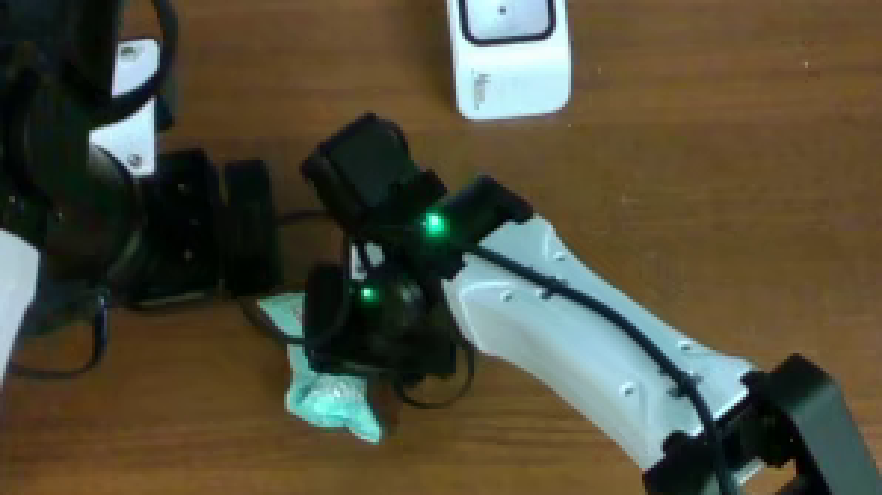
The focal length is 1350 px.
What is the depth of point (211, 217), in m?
0.596
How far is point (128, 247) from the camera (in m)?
0.563
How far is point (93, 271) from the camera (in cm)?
55.6
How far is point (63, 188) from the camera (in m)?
0.462
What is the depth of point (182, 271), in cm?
59.4
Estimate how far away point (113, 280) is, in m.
0.574
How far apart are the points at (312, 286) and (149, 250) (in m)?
0.278
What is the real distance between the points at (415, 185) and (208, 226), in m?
0.192
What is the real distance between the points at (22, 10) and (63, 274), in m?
0.111
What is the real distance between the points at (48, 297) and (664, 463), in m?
0.280
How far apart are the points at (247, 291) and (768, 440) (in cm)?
24.3
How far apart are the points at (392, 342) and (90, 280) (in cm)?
29.2
